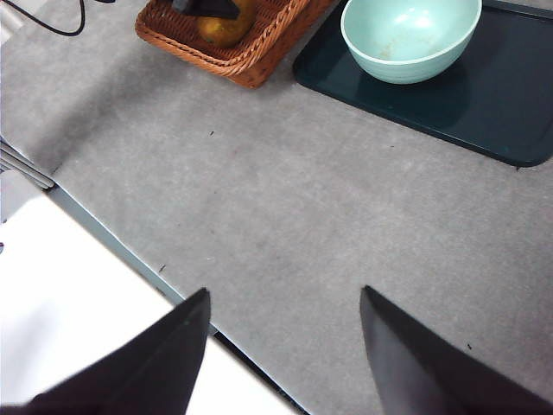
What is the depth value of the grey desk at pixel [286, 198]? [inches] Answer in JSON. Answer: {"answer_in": 14.7}
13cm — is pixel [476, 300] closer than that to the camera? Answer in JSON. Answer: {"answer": false}
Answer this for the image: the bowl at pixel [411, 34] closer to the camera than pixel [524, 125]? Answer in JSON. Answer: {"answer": false}
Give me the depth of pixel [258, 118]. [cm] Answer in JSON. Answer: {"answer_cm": 42.7}
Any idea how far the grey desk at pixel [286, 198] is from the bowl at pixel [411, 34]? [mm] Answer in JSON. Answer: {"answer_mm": 216}
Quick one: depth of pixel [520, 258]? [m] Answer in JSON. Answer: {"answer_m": 0.292}
